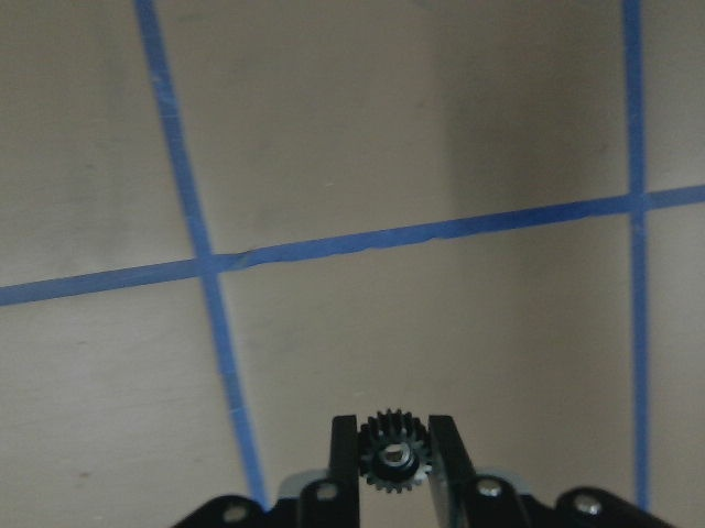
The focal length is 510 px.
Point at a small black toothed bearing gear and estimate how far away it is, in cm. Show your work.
Location: (394, 450)
Endpoints: (391, 411), (397, 490)
Size in the image = sqrt((397 - 391)^2 + (490 - 411)^2) = 79 px
True size ≈ 2.2 cm
Distance from the camera = focal length * true size / size in the image = 510 * 2.2 / 79 = 14.2 cm
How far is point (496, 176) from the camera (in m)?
0.272
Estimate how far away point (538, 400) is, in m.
0.305
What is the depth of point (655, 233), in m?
0.288
